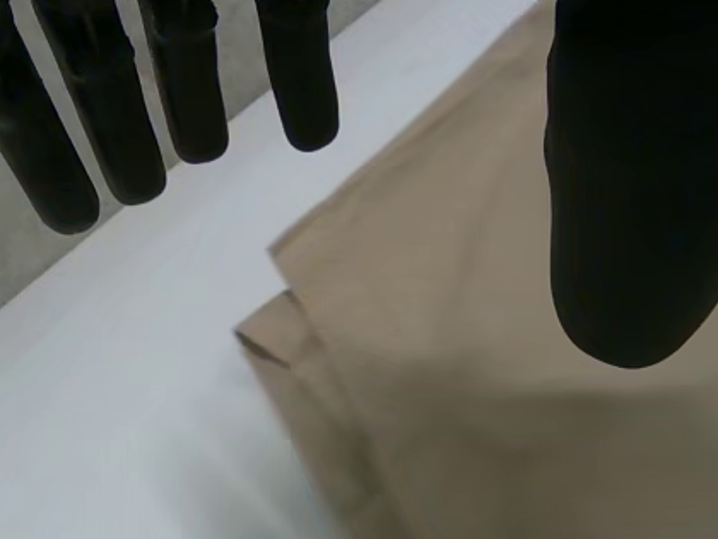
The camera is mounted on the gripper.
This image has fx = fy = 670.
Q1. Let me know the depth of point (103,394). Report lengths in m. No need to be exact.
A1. 0.37 metres

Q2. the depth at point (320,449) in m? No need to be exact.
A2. 0.25 metres

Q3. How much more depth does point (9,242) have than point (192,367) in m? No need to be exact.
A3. 0.28 metres

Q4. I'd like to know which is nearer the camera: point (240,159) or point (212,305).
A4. point (212,305)

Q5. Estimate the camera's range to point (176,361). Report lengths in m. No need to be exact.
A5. 0.36 metres

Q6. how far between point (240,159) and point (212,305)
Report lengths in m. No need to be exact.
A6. 0.24 metres

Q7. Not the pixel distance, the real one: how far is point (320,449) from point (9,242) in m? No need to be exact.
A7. 0.51 metres

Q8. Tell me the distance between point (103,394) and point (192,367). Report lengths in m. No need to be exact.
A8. 0.07 metres

